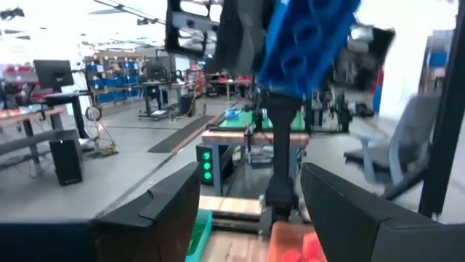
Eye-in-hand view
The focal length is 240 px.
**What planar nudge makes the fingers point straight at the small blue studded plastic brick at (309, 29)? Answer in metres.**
0.024 m right / 0.063 m up

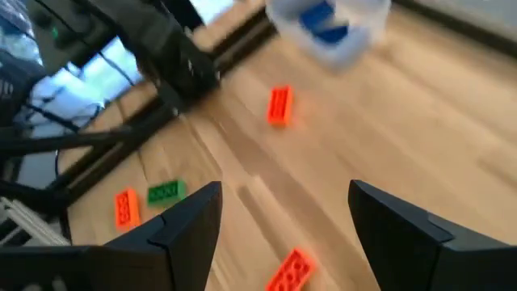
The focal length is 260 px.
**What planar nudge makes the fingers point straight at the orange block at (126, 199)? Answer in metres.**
0.255 m left / 0.195 m down

